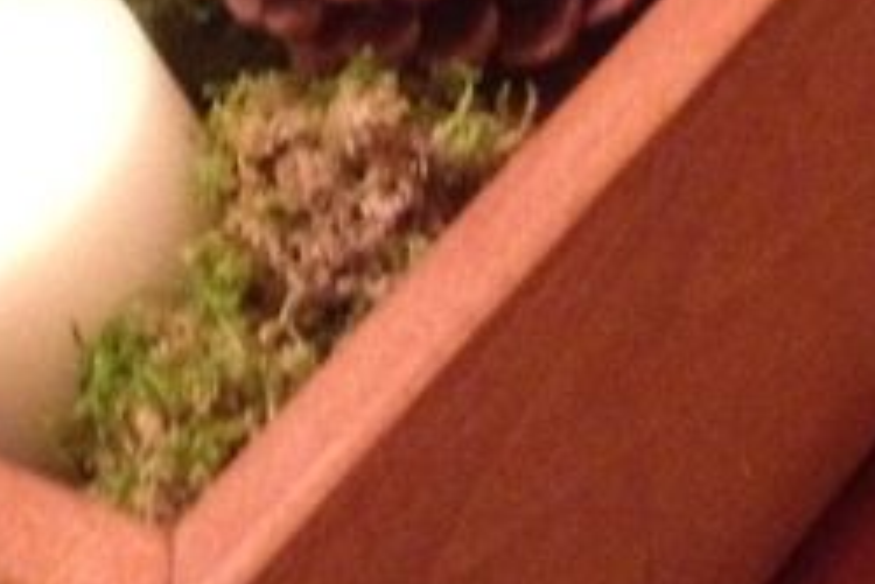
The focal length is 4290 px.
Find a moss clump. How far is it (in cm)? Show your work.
Location: (278, 264)
Endpoints: (92, 487), (439, 75)
Apparent span = √((439 - 92)² + (487 - 75)²) = 539 px
Physical span ≈ 8.7 cm
Distance = focal length × physical span / apparent span = 4290 × 8.7 / 539 = 69.2 cm
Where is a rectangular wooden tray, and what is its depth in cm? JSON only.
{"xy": [743, 148], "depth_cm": 68.2}
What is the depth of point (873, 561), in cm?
71.4
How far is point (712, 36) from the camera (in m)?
0.676
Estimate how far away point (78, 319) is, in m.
0.696
